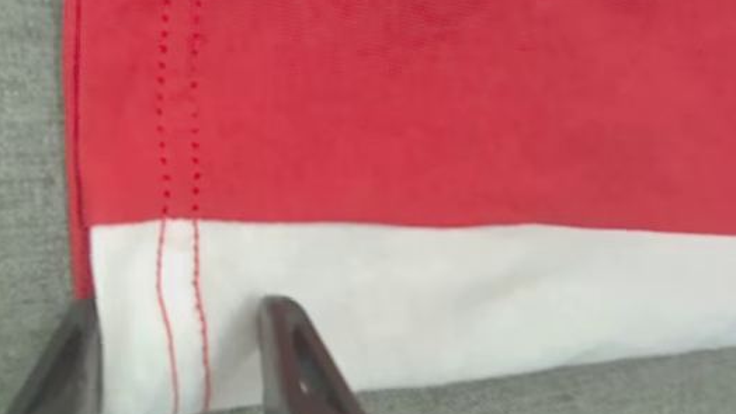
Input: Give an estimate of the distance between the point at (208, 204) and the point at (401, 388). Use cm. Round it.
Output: 5 centimetres
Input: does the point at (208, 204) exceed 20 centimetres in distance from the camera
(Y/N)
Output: N
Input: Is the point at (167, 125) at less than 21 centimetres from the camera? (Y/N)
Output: Y
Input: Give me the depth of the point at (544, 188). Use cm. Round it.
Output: 14 centimetres
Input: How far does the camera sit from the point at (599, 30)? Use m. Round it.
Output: 0.14 metres
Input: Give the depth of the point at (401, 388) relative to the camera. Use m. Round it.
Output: 0.13 metres
